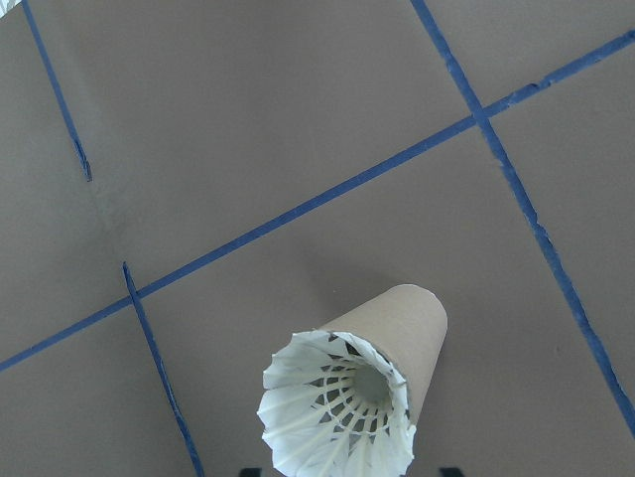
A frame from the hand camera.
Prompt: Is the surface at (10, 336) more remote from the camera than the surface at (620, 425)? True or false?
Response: true

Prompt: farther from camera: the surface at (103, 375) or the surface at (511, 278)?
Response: the surface at (103, 375)

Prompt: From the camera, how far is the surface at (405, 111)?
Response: approx. 40.7 cm

